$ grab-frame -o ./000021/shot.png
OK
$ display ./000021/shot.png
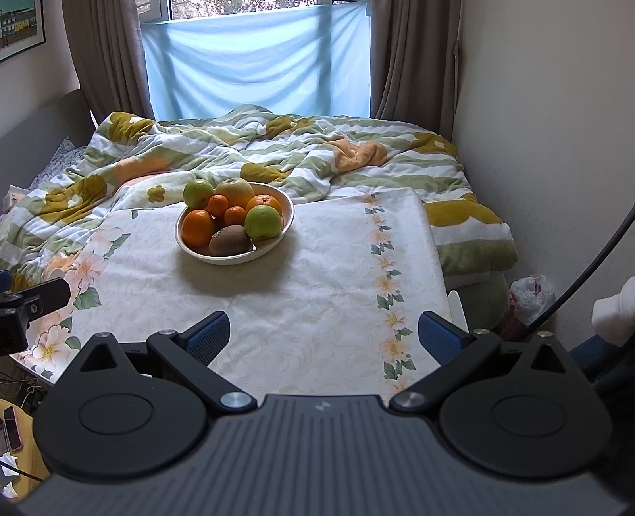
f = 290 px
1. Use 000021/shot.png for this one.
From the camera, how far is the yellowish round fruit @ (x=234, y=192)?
Approx. 46.1 centimeters.
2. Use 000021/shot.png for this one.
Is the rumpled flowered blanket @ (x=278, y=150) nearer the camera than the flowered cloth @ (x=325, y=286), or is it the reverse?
The flowered cloth.
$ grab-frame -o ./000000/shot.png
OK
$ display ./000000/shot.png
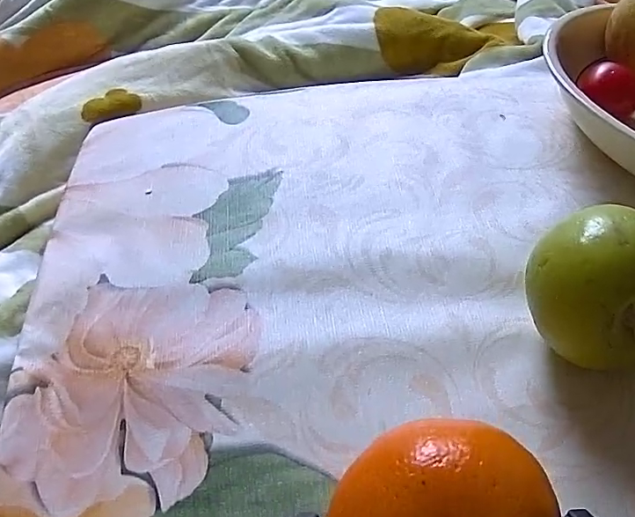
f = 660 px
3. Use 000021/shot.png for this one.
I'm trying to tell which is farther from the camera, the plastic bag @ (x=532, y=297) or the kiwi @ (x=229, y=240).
The plastic bag.
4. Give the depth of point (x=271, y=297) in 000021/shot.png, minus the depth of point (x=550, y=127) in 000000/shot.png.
8.2 centimeters.
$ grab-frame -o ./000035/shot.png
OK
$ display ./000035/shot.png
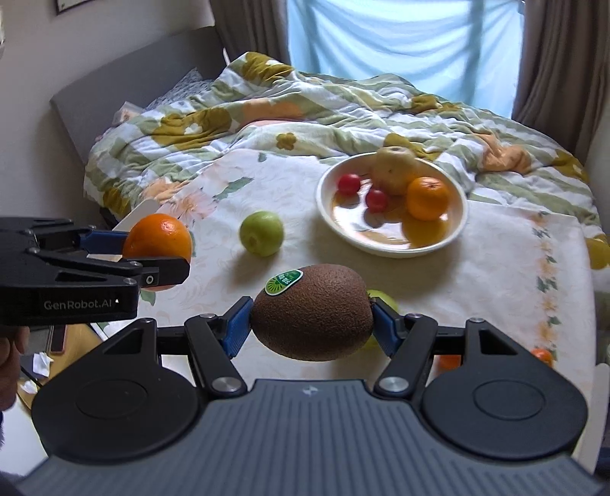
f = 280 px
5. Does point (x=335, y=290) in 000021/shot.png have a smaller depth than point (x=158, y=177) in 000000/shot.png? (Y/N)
N.
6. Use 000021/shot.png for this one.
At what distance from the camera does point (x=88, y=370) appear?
Approx. 6.1 centimeters.
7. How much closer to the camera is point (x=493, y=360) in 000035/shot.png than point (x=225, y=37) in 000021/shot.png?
118.1 centimeters.
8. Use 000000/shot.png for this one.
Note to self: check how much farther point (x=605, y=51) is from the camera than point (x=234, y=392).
Approx. 12.4 centimeters.
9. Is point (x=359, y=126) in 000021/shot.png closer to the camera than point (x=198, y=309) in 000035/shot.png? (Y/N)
N.
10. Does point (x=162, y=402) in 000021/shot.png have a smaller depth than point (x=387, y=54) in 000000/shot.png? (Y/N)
Y.
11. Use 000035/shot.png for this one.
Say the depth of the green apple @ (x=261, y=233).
Approx. 30.6 centimeters.
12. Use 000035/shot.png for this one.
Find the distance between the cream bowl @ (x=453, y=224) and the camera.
Approx. 31.7 centimeters.
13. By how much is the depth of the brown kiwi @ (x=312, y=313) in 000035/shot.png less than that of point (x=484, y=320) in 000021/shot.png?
56.0 centimeters.
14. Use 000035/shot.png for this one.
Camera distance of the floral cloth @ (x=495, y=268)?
Approx. 28.6 centimeters.
